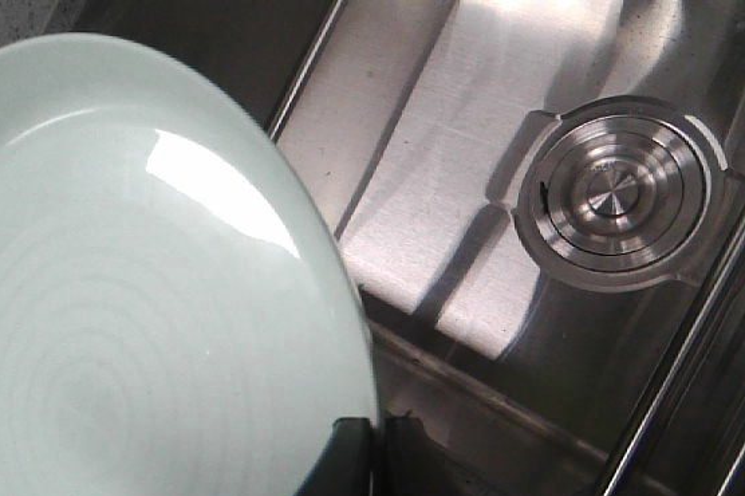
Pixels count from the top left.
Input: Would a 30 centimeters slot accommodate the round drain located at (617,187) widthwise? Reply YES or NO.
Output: YES
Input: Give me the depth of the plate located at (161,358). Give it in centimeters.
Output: 17.0
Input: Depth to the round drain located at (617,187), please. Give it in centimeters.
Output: 45.7
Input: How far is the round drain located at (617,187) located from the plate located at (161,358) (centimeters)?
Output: 37.3
